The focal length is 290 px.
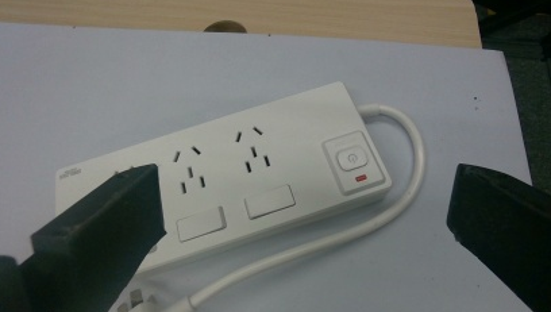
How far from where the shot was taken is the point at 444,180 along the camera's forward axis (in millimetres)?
202

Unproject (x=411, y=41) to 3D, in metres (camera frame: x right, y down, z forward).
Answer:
(0.130, -0.110, 0.279)

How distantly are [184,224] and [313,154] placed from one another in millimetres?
92

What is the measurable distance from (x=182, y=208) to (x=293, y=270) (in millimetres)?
81

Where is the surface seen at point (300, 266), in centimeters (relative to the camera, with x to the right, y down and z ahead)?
(1.6, 7.1, 18.8)

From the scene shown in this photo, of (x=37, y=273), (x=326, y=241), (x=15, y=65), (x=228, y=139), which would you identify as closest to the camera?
(x=37, y=273)

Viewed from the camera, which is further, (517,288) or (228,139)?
(228,139)

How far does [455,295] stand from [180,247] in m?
0.167

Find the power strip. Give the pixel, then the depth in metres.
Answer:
(261,176), 0.188 metres

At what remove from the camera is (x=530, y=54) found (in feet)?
3.140

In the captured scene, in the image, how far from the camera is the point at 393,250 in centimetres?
18.7

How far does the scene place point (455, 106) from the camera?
0.734ft

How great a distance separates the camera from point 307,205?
17.8 centimetres

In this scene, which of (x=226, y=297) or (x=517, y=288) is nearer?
(x=517, y=288)

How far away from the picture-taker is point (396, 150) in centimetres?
21.4

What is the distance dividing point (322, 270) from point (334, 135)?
8.7 centimetres

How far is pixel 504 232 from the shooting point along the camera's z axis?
0.240ft

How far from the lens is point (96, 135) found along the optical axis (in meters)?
0.241

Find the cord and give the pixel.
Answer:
[408,197]
